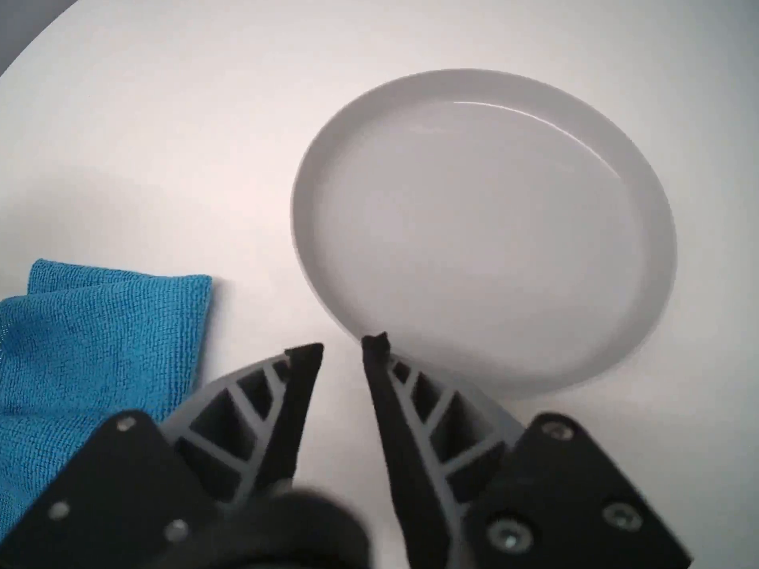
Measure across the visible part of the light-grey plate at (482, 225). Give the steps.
Real span ≈ 18.6 cm
Edge pixels: (295, 181), (674, 276)
Apparent span = √((674 - 295)² + (276 - 181)²) = 391 px
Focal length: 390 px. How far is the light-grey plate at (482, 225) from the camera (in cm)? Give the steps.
Distance from the camera = focal length × real span / apparent span = 390 × 18.6 / 391 = 18.6 cm
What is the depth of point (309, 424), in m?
0.158
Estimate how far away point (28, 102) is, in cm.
29.6
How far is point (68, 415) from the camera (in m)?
0.145
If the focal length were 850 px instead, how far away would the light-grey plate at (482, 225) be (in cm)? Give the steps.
Distance from the camera = focal length × real span / apparent span = 850 × 18.6 / 391 = 40.4 cm
